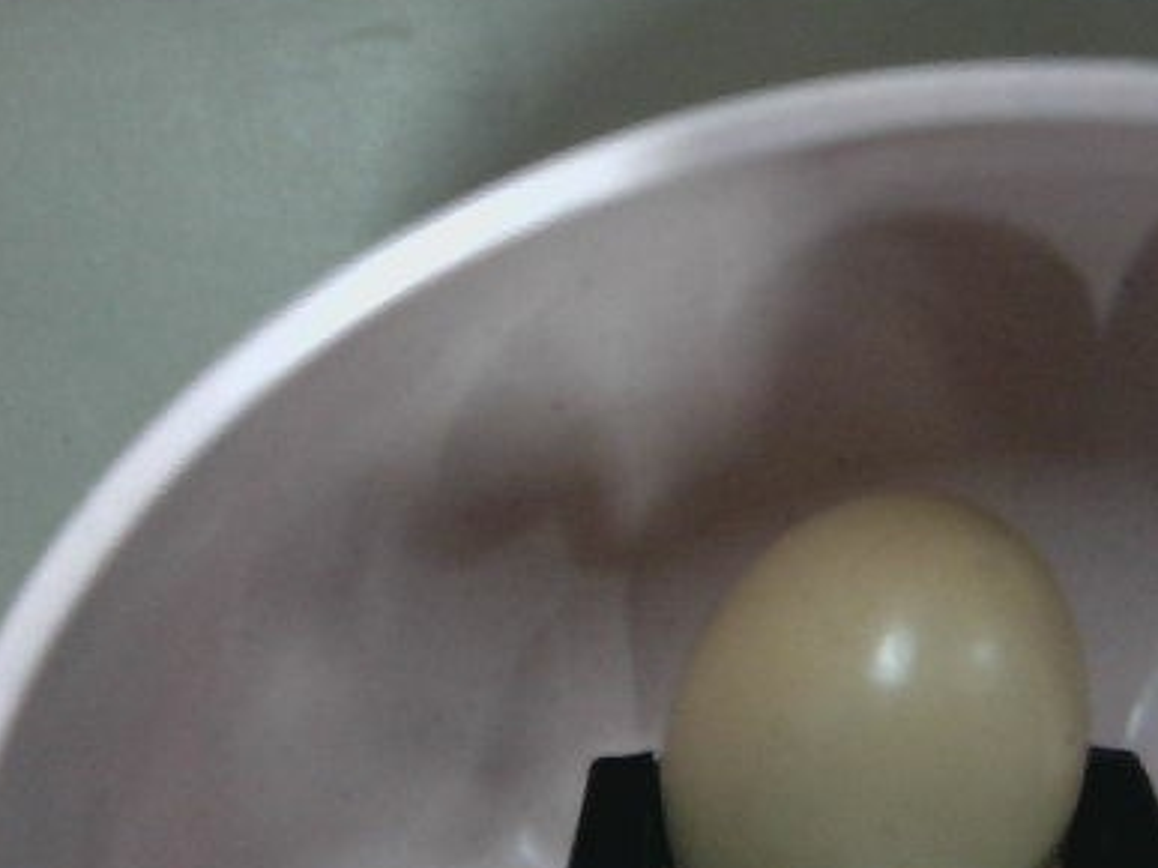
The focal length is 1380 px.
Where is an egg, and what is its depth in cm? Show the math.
Pixel: (878, 725)
Endpoints: (683, 683), (1063, 829)
Size in pixels = sqrt((1063 - 683)**2 + (829 - 683)**2) = 407 px
True size ~ 4.1 cm
Depth = focal length * true size / size in pixels = 1380 * 4.1 / 407 = 13.9 cm
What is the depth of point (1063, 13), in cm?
14.5
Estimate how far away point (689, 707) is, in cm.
14.3
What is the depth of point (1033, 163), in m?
0.117
